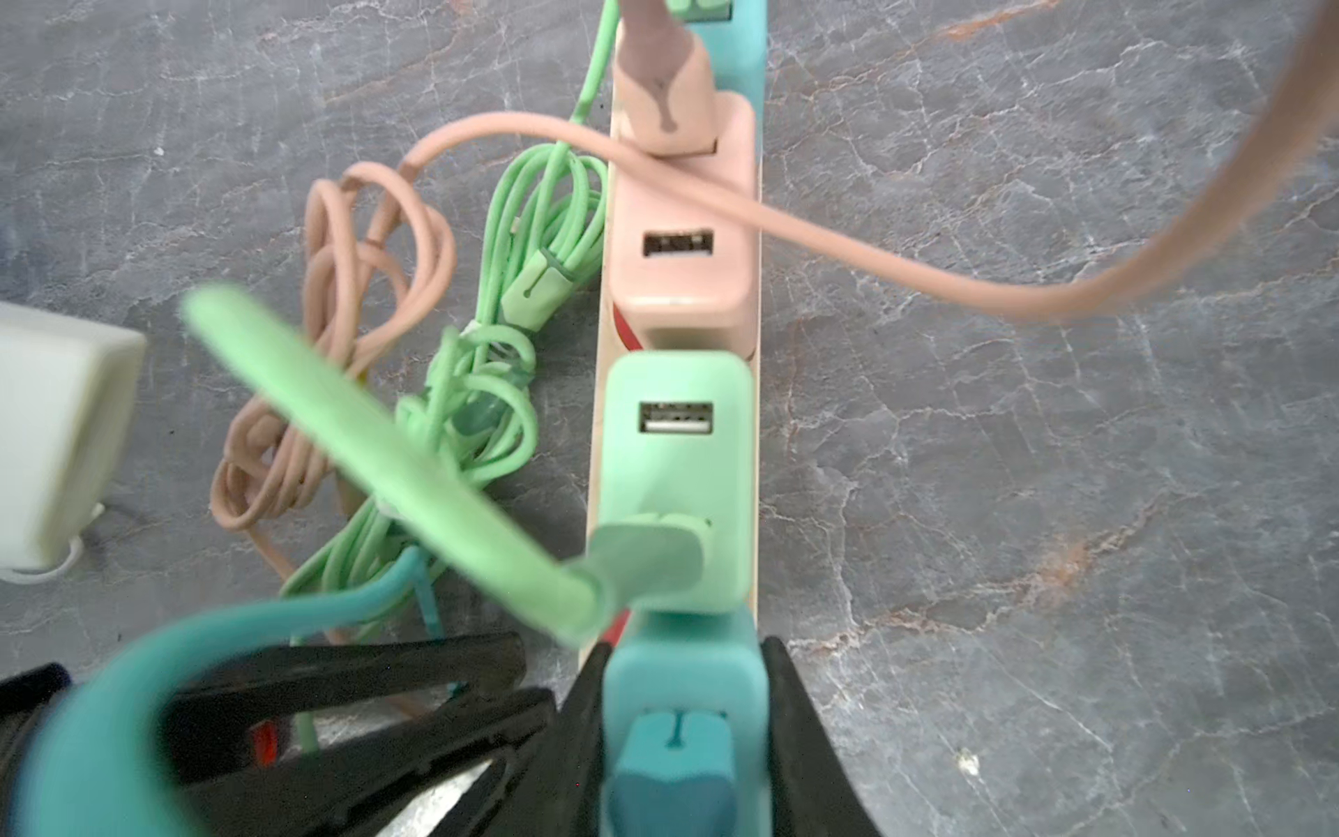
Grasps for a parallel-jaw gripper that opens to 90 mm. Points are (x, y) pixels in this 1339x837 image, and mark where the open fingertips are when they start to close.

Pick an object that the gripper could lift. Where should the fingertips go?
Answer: [[839, 200], [842, 308]]

